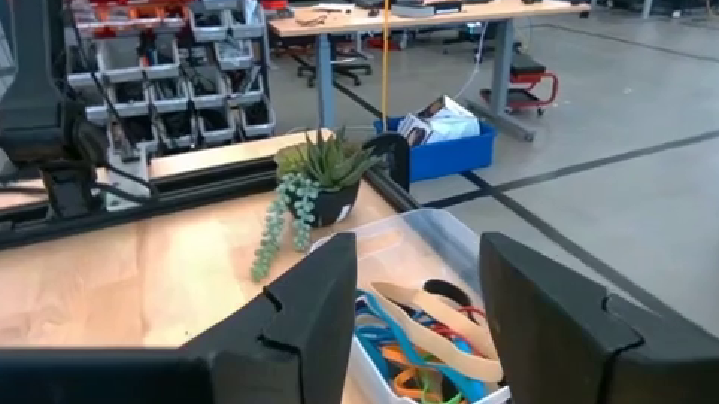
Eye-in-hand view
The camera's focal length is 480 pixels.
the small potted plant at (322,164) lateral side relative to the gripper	Left
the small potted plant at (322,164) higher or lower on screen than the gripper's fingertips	Higher
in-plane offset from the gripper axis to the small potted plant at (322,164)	Left by 6.3cm, then down by 12.9cm
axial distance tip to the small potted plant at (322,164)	40.6cm
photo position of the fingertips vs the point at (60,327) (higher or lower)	Higher
